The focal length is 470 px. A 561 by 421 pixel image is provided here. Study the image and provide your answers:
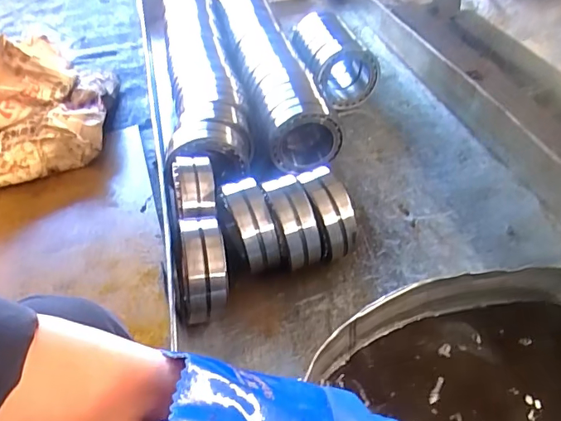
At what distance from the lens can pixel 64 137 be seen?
1239mm

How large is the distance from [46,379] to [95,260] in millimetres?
853

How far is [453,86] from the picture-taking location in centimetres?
106.8

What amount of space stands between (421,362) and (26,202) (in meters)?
1.073

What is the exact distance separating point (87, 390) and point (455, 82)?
1013mm

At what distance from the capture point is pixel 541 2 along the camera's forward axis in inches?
69.59

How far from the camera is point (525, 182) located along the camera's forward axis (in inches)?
35.63

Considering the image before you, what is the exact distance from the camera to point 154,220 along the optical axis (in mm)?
1118

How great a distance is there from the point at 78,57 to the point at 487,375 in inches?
70.28

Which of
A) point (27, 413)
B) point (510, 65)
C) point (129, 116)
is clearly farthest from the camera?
point (129, 116)

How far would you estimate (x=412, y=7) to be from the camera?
153.1 centimetres

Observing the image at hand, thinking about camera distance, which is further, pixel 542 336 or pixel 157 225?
pixel 157 225

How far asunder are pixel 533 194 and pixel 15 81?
136.8 centimetres

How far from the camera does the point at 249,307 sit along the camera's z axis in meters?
0.798

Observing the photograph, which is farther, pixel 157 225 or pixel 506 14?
pixel 506 14

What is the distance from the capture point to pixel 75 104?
1433mm

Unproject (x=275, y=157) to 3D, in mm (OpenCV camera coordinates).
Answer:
(-10, -111, 975)

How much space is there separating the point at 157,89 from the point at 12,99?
40.0cm

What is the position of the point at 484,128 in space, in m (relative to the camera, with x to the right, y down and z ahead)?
(0.443, -0.179, 1.001)

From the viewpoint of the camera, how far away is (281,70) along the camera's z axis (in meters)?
1.034

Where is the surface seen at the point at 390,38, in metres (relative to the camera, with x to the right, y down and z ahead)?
(0.314, -0.490, 1.325)

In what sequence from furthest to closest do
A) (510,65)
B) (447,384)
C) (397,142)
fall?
1. (510,65)
2. (397,142)
3. (447,384)

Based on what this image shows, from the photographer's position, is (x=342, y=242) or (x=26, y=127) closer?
(x=342, y=242)
